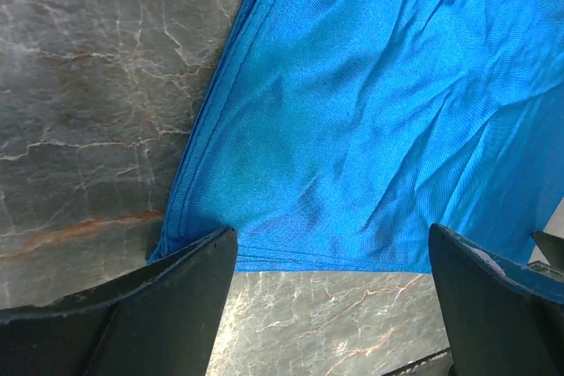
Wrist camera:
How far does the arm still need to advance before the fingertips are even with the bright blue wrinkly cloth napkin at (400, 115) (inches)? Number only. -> 2.8
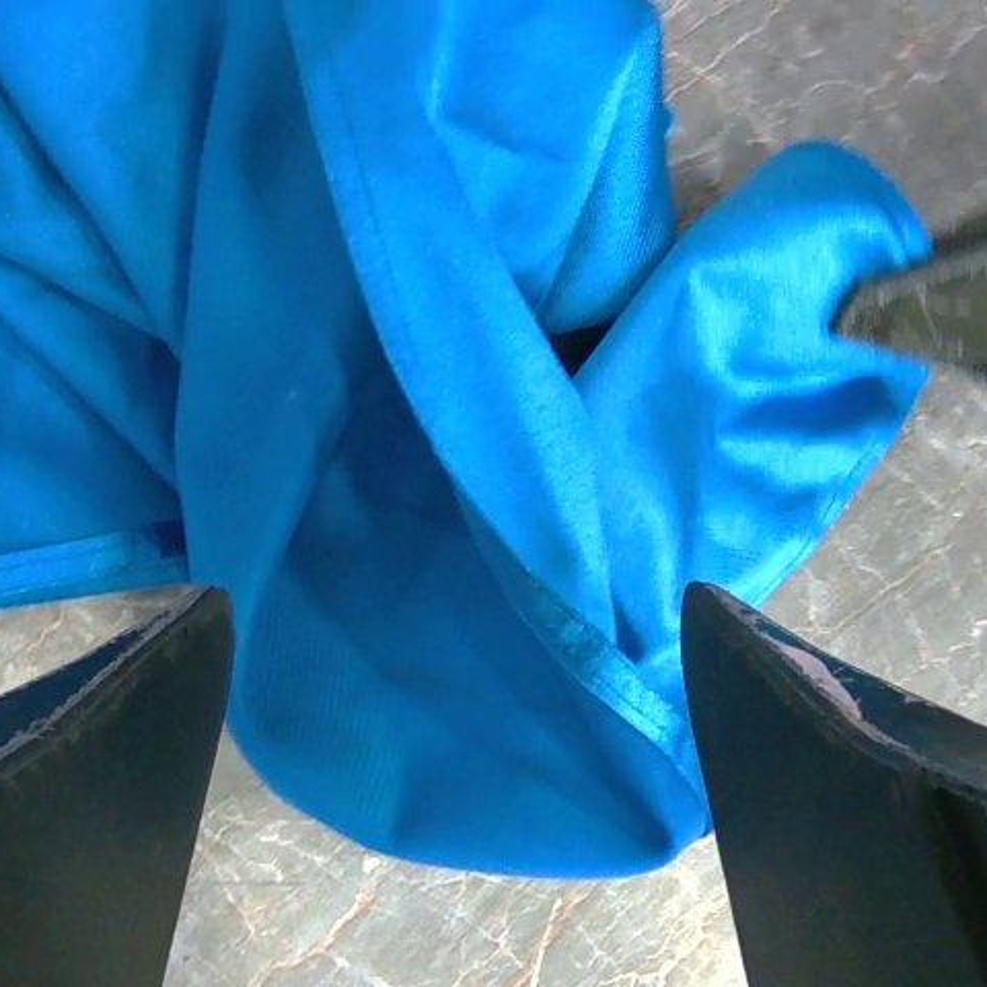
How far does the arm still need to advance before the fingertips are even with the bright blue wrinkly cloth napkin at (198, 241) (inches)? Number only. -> 2.8
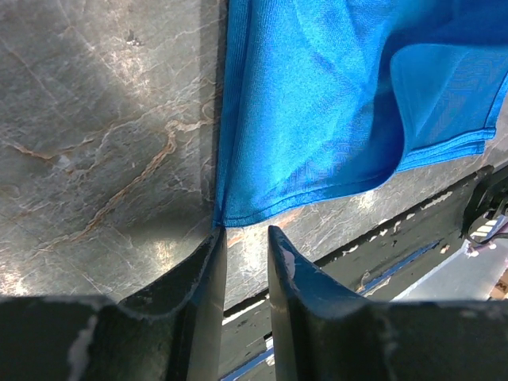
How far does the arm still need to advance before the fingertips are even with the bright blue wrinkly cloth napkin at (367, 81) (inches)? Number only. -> 2.2
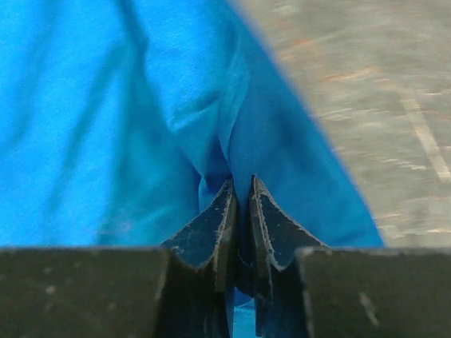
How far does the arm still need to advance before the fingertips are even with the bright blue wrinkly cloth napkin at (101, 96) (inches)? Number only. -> 1.3
